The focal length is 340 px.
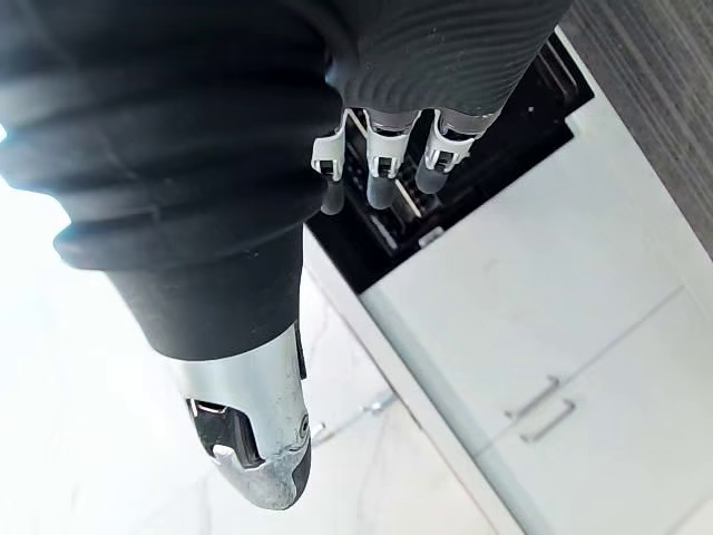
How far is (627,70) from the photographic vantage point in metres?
0.67

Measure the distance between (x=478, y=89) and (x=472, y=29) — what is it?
0.080 feet

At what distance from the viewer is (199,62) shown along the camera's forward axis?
0.137 feet

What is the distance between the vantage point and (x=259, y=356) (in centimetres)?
6.6

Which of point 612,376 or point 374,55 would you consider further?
point 612,376

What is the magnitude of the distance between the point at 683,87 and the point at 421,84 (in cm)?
85.0

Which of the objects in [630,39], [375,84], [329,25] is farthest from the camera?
[630,39]

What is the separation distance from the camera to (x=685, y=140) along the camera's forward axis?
0.65m

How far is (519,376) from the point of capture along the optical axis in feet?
2.29

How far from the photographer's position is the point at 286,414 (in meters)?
0.07

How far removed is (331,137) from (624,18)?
83.7 cm

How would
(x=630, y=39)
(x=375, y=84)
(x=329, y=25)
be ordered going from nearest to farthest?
(x=329, y=25) → (x=375, y=84) → (x=630, y=39)

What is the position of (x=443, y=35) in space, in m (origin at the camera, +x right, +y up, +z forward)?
(0.020, 0.050, 0.068)

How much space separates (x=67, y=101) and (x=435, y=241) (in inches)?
27.79

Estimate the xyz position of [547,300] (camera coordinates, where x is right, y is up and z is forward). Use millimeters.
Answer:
(429, -38, 719)

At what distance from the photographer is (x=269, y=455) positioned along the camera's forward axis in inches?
2.89

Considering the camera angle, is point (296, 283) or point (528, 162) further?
point (528, 162)

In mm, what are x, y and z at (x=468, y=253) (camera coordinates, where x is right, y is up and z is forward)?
(258, 61, 712)

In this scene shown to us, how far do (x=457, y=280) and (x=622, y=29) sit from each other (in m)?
0.57

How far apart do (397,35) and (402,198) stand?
26.24 inches

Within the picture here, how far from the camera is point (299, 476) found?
8.3cm

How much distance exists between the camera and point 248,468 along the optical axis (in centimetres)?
7.3
